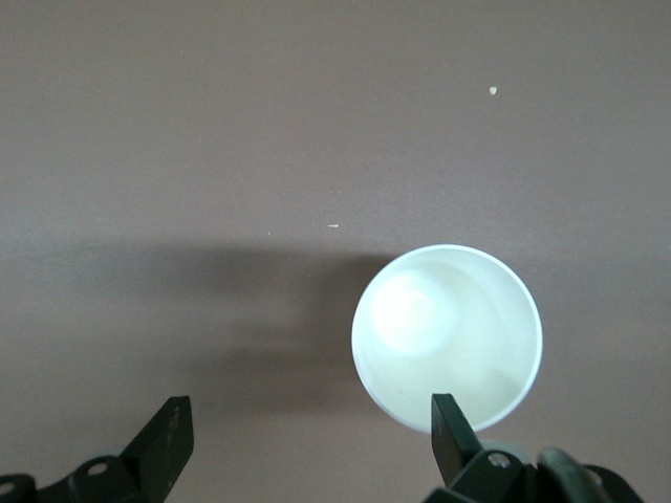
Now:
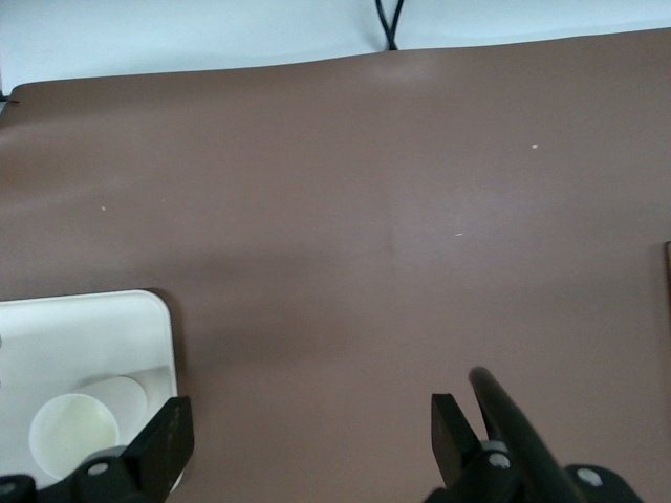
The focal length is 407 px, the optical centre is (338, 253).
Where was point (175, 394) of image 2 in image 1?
on the gripper
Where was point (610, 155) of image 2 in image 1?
[627, 124]
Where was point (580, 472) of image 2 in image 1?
on the gripper
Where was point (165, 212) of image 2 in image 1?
out of view
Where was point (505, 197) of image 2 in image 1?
[423, 171]
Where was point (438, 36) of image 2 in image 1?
out of view
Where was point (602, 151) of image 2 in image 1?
[612, 115]
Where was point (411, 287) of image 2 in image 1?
[229, 307]
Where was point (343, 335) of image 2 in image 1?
[98, 372]
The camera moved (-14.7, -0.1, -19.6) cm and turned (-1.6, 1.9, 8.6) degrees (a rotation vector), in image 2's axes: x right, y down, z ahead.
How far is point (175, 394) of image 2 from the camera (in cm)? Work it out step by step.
Same point in image 1: it moves with the camera, so can't triangulate
Depth ≈ 43.1 cm
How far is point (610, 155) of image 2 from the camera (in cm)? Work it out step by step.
Same point in image 1: (627, 124)
Lens distortion: small
With the camera's turn undone = (627, 124) rotated by (1.6, -1.9, -8.6) degrees = (587, 74)
Disparity in y = 74 - 155 = -81 px
Pixels from centre = 74 - 253 = -179 px
Depth = (focal length × move down - pixels from centre × move ahead) / disparity = (407 × (-0.1) - (-179) × (-19.6)) / (-81) = (-40.7 - 3508.4) / (-81) = -3549.1 / (-81) = 43.8 cm
